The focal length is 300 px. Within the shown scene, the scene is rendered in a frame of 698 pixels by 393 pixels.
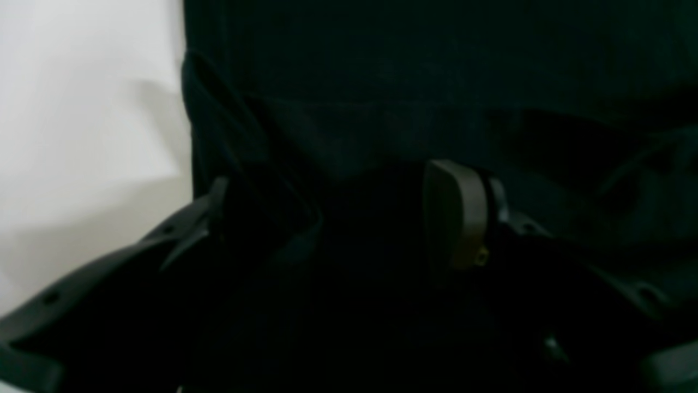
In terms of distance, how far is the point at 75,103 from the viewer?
129mm

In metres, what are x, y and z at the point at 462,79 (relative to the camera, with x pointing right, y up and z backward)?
(0.046, 0.052, -0.127)

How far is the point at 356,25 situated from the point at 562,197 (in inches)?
4.50

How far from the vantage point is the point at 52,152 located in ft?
0.42

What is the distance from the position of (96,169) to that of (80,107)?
0.03 m

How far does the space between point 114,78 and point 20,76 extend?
0.05 m

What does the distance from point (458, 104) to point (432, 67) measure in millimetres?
20

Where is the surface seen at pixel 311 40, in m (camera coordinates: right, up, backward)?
(-0.018, 0.066, -0.122)

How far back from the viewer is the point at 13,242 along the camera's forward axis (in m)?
0.13

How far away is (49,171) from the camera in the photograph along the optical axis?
0.425 ft

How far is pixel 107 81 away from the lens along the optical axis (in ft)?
0.42

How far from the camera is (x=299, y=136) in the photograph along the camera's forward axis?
0.373 ft

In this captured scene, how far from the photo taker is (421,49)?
0.411 feet

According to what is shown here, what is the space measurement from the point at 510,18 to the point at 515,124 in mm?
47

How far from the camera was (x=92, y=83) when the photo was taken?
128 millimetres

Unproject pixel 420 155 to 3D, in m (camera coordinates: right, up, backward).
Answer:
(0.026, 0.018, -0.119)

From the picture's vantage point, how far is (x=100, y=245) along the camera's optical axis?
0.13 m

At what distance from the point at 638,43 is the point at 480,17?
7.3 centimetres
